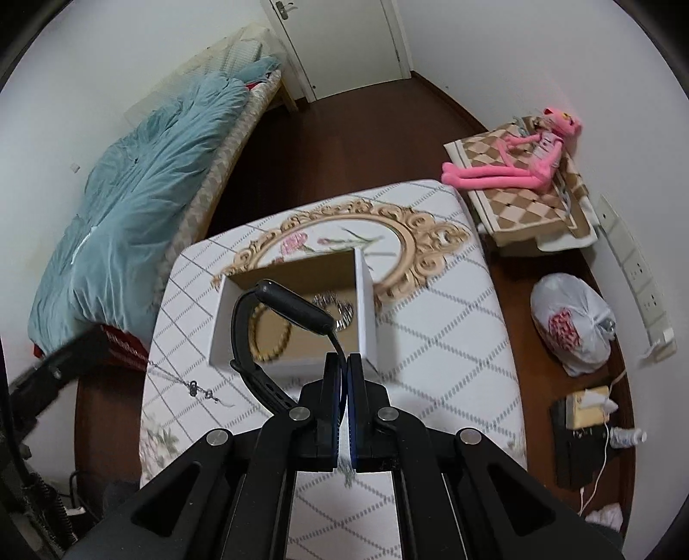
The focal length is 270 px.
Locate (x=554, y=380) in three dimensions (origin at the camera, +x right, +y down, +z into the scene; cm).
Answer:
(58.1, 24.0, 52.9)

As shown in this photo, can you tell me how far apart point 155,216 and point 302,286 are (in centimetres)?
44.0

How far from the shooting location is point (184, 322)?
0.406 metres

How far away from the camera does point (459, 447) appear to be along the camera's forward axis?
0.203ft

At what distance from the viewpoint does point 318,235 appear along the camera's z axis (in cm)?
40.0

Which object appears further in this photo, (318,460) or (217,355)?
(217,355)

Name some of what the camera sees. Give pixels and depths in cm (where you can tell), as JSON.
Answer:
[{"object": "pink plush toy", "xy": [517, 167], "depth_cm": 61.5}, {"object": "gold beaded bracelet", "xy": [269, 334]}]

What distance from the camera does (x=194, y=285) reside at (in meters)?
0.441

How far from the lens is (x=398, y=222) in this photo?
36.7 centimetres

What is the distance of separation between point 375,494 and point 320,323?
0.730 ft

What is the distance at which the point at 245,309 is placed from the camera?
0.433ft

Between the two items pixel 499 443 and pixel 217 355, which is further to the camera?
pixel 217 355

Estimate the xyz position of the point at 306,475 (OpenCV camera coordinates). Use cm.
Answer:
(-4.0, 20.0, 24.1)

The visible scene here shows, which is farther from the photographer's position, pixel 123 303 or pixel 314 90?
pixel 314 90

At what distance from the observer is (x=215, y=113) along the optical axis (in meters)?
0.748

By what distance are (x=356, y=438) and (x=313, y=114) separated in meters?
2.180

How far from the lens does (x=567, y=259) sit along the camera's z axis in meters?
0.640

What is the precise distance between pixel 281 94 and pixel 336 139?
873 mm
